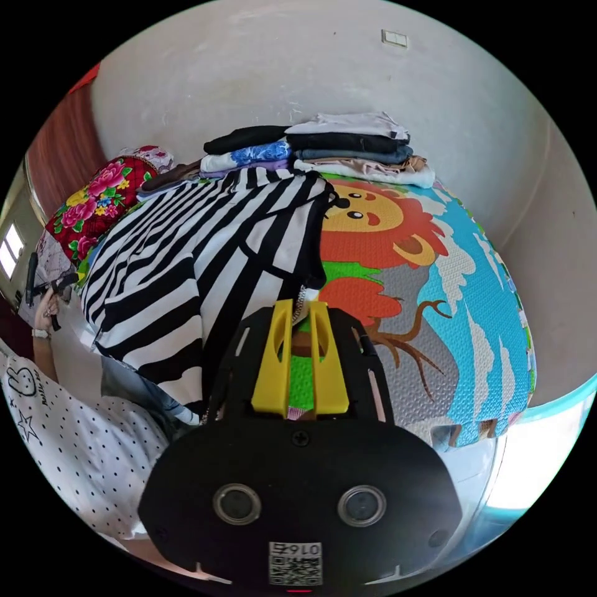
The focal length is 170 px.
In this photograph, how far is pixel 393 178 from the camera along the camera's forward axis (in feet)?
1.461

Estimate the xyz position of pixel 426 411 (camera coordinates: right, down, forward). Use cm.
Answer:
(14.0, 12.1, 14.1)

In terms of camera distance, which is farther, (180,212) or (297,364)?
(180,212)

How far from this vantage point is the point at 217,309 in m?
0.222

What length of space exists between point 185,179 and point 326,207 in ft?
2.259

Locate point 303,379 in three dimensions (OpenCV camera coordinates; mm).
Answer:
(3, 82, 179)

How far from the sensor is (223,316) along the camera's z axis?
0.216 meters

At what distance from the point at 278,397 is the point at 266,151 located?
0.694 m

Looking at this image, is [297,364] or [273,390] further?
[297,364]

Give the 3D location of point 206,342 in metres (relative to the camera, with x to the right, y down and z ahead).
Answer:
(-0.118, 0.049, 0.197)

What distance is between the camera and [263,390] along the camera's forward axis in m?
0.064

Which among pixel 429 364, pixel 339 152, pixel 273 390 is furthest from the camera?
pixel 339 152

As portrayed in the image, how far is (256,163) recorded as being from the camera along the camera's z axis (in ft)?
1.689

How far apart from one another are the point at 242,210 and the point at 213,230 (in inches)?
3.55

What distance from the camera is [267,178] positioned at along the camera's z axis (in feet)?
1.535

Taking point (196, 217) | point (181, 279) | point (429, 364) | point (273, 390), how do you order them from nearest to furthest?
point (273, 390), point (429, 364), point (181, 279), point (196, 217)

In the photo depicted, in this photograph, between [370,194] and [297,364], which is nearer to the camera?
[297,364]

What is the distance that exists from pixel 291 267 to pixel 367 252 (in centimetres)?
12.9

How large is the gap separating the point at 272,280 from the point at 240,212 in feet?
0.787

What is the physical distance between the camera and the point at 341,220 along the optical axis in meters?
0.326

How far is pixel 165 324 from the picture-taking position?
0.210 meters

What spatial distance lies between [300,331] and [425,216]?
1.370 feet

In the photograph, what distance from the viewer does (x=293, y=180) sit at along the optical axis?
18.19 inches
